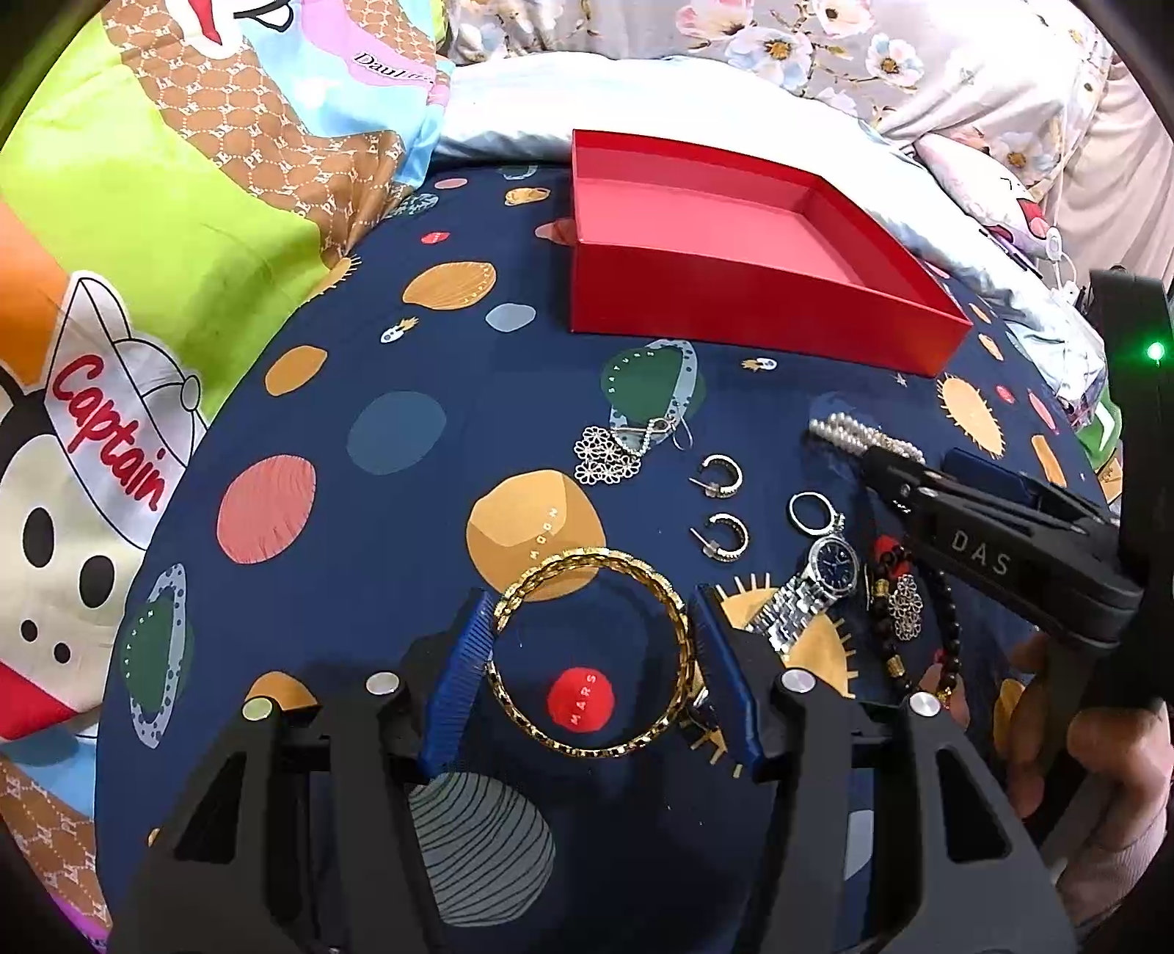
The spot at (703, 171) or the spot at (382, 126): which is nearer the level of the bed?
The spot at (703, 171)
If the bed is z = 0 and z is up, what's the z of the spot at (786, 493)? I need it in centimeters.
0.0 centimetres
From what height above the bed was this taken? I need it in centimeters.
13.3 centimetres
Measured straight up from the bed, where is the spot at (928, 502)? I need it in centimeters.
5.1 centimetres
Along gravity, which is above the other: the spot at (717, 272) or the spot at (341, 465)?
The spot at (717, 272)
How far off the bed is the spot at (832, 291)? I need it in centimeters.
4.5 centimetres
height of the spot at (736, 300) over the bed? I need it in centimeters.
2.9 centimetres
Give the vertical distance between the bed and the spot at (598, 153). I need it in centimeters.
2.9 centimetres
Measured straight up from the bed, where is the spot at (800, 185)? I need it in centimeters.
3.4 centimetres
